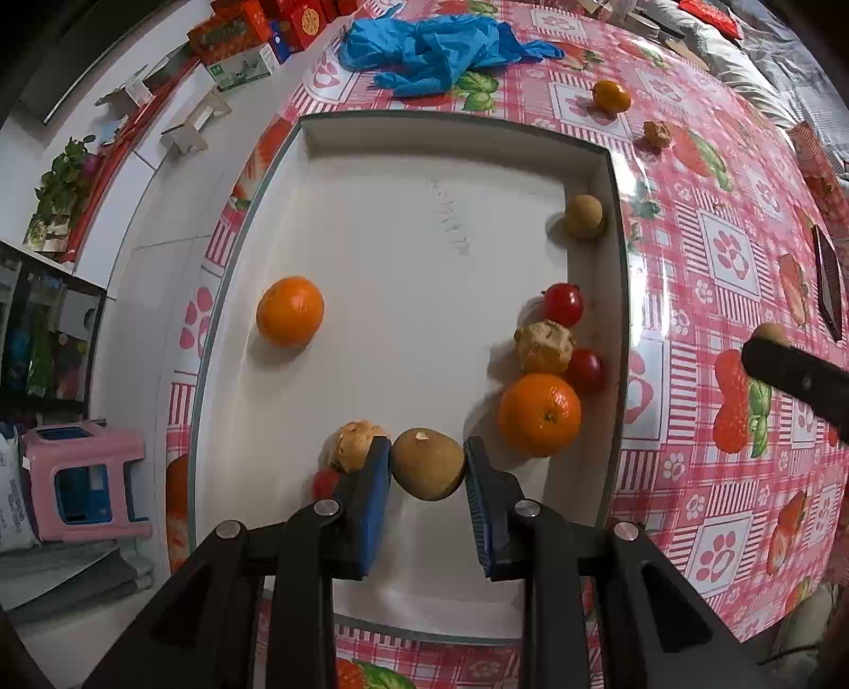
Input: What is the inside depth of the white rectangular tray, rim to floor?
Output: 27 mm
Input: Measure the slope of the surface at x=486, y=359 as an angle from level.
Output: 0°
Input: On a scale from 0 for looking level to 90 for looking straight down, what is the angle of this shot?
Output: 78°
